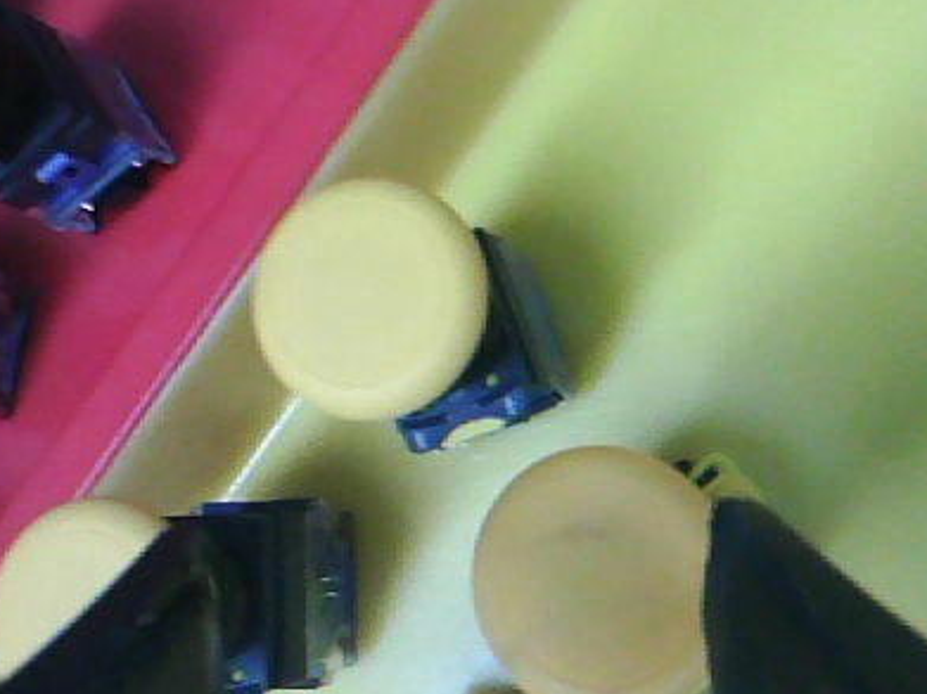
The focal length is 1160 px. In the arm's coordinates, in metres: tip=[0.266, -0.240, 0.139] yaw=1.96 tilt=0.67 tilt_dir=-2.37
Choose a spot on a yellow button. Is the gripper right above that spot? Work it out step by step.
Yellow button: pixel (368, 309)
Spot straight below the gripper: (602, 602)
Gap right in the picture ~ -0.031 m
Gap up in the picture ~ 0.044 m
Picture right, in the arm's axes = (cos(yaw), sin(yaw)) = (cos(1.96), sin(1.96)) = (-0.379, 0.925)
Picture up, in the arm's axes = (-sin(yaw), cos(yaw)) = (-0.925, -0.379)
Move = gap right * picture right + gap up * picture up = -0.031 * (-0.379, 0.925) + 0.044 * (-0.925, -0.379) = (-0.029, -0.045) m
Goal = tip + move = (0.266, -0.240) + (-0.029, -0.045) = (0.237, -0.285) m
Distance to move = sqrt((-0.029)**2 + (-0.045)**2) = 0.054 m
Lined up (within 0.02 m)? 0.054 >= 0.02, so no
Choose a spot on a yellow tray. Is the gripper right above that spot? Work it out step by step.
Yellow tray: pixel (816, 67)
Spot straight below the gripper: (602, 602)
Gap right in the picture ~ 0.040 m
Gap up in the picture ~ 0.106 m
Picture right, in the arm's axes = (cos(yaw), sin(yaw)) = (cos(1.96), sin(1.96)) = (-0.379, 0.925)
Picture up, in the arm's axes = (-sin(yaw), cos(yaw)) = (-0.925, -0.379)
Move = gap right * picture right + gap up * picture up = 0.040 * (-0.379, 0.925) + 0.106 * (-0.925, -0.379) = (-0.113, -0.003) m
Goal = tip + move = (0.266, -0.240) + (-0.113, -0.003) = (0.153, -0.243) m
Distance to move = sqrt((-0.113)**2 + (-0.003)**2) = 0.113 m
Lined up (within 0.02 m)? 0.113 >= 0.02, so no
